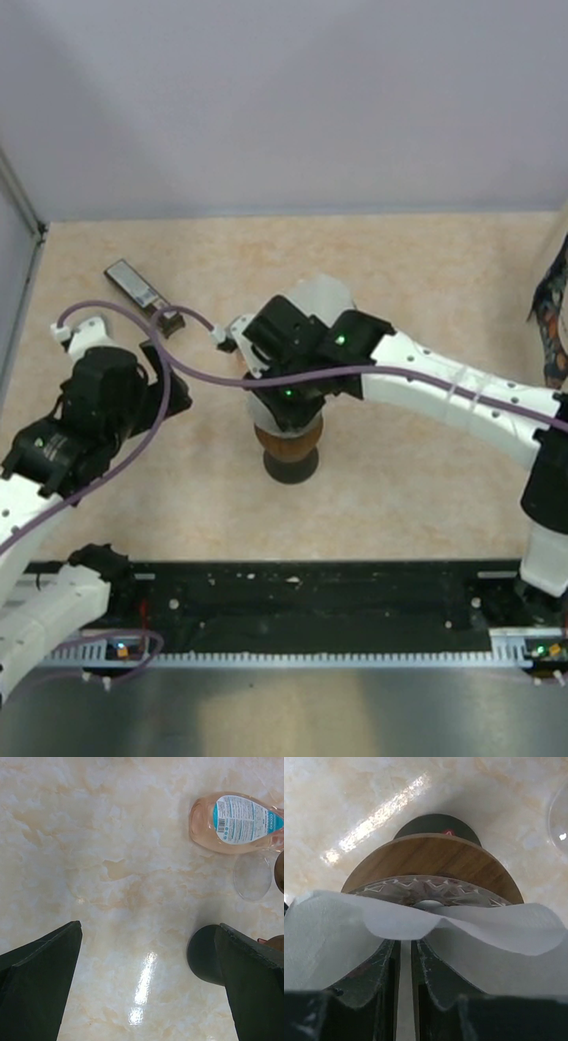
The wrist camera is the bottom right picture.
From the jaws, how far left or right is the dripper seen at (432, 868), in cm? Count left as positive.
-1.3
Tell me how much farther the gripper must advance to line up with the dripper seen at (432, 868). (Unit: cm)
1.7
